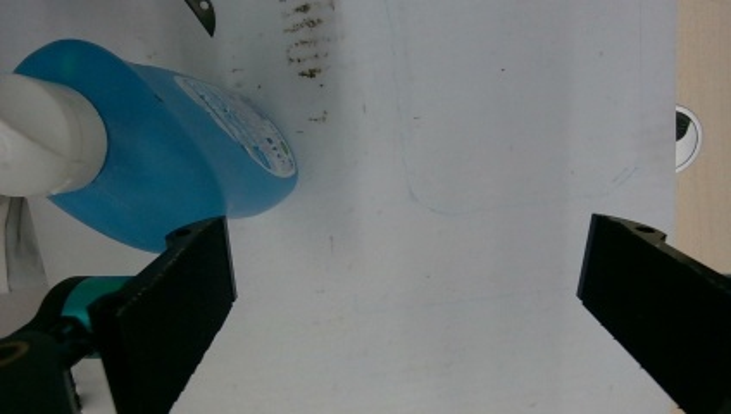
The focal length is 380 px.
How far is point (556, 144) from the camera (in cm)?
28.1
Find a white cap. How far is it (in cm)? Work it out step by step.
Position in the image: (52, 125)
Opposite edges: (53, 83), (53, 194)
Apparent size = 194 − 83 = 111 px
True size ≈ 3.1 cm
Distance = focal length × true size / apparent size = 380 × 3.1 / 111 = 10.6 cm
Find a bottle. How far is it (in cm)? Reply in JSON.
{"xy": [150, 150], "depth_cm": 12.7}
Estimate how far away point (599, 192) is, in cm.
28.5
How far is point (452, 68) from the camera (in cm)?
27.5
